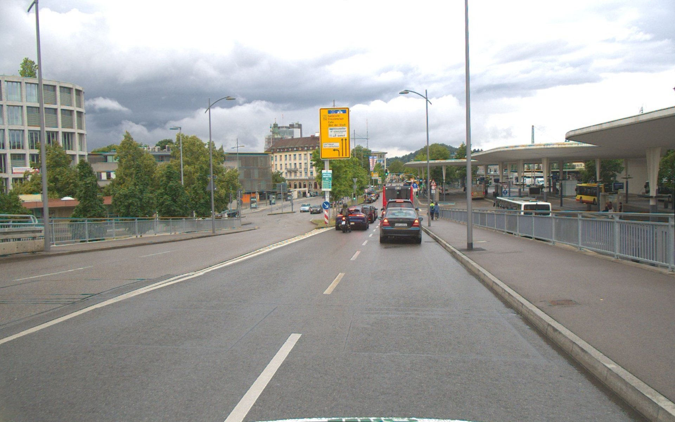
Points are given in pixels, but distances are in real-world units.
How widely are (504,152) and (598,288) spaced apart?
158ft

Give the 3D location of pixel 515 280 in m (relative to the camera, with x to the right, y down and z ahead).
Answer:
(3.15, 1.27, 10.39)

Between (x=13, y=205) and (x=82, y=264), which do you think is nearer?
(x=82, y=264)

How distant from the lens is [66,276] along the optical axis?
12.1 meters

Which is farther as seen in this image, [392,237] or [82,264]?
[392,237]

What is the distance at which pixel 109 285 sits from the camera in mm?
10259

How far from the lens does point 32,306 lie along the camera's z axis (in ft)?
26.8

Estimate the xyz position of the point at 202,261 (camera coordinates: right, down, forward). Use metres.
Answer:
(-3.82, 1.40, 15.45)

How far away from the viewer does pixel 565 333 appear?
20.9ft

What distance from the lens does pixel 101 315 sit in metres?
7.74

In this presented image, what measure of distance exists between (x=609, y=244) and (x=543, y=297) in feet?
18.1

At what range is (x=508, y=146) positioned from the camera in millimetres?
52474

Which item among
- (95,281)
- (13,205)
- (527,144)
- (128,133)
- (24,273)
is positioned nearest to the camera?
(95,281)

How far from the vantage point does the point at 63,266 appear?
14.6 meters

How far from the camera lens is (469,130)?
17111 millimetres

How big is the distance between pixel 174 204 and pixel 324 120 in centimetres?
1277

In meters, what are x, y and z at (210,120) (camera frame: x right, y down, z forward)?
(-8.81, -5.53, 37.58)

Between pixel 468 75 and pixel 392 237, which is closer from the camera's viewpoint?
pixel 468 75

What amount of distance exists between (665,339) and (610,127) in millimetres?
22722

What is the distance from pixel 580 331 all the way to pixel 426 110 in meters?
32.0

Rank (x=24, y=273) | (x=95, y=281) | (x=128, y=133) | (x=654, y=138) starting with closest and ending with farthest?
(x=95, y=281)
(x=24, y=273)
(x=654, y=138)
(x=128, y=133)

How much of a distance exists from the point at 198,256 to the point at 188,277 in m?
6.04

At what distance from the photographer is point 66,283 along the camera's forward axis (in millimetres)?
10784
